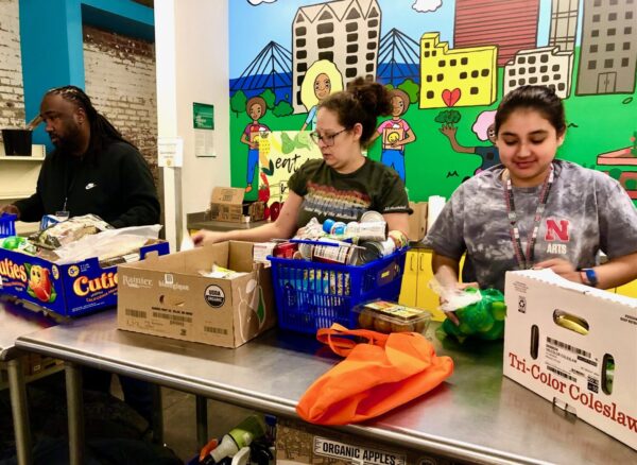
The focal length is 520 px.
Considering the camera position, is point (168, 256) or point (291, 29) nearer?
point (168, 256)

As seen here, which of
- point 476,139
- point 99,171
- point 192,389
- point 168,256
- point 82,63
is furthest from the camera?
point 82,63

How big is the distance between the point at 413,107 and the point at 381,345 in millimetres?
2808

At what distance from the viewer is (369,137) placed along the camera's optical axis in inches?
80.0

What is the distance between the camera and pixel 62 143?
96.9 inches

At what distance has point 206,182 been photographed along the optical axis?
4.24m

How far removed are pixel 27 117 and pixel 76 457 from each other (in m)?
4.14

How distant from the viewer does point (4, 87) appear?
4551mm

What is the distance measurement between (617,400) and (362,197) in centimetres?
114

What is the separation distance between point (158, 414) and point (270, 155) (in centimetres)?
238

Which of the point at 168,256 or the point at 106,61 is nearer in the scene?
the point at 168,256

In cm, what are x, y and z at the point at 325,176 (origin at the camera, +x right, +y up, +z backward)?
(3, 22, -201)

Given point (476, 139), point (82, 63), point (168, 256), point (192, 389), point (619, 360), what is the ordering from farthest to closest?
point (82, 63)
point (476, 139)
point (168, 256)
point (192, 389)
point (619, 360)

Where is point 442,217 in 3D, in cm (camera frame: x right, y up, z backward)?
(42, 5, -175)

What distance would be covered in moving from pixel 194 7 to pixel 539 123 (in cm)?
325

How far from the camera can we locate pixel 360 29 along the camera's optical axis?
3.84 meters

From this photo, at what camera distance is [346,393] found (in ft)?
3.34

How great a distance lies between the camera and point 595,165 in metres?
3.27

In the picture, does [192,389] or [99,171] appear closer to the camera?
[192,389]

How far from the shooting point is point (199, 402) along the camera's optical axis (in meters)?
2.23

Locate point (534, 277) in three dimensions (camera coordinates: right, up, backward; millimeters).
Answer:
(459, -96, -1095)

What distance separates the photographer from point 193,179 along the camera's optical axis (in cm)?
411

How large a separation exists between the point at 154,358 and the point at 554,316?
954 millimetres
